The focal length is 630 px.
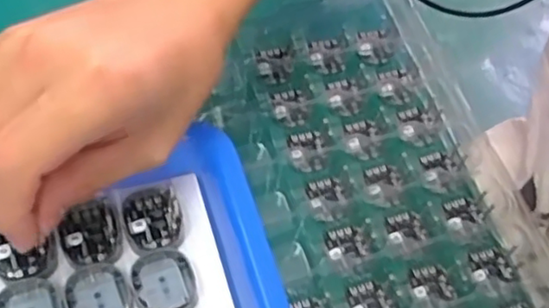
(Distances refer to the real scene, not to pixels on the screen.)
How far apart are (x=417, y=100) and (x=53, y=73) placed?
21.6cm

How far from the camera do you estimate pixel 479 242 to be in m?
0.312

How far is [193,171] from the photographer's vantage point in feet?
0.961

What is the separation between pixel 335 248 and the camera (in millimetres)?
307

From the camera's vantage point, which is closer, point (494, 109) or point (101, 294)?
point (101, 294)

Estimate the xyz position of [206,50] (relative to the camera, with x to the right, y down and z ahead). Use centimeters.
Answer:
(-2.7, -4.0, 24.9)

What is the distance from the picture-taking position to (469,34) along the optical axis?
1.359m

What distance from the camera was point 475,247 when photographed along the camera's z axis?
0.310 metres

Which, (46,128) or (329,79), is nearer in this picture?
(46,128)

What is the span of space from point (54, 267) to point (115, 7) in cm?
10.8

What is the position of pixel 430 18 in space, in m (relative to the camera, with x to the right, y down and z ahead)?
(0.330, -0.285, 1.344)

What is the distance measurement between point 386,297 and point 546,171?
134 millimetres

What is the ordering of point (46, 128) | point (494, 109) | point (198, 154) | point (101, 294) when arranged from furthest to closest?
point (494, 109) > point (198, 154) > point (101, 294) > point (46, 128)

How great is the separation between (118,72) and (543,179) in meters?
0.259

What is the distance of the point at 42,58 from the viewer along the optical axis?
20.8 cm

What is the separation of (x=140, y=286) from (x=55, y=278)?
0.035 m

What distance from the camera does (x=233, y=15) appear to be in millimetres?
264

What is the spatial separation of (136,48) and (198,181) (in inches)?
3.56

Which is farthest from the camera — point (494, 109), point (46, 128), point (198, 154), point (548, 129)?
point (494, 109)

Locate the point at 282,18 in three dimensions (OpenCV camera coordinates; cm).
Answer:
(0.4, -7.8, 36.8)

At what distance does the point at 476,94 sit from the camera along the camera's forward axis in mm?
1277

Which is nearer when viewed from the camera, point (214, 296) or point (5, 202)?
point (5, 202)

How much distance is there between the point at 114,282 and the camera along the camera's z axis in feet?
0.839
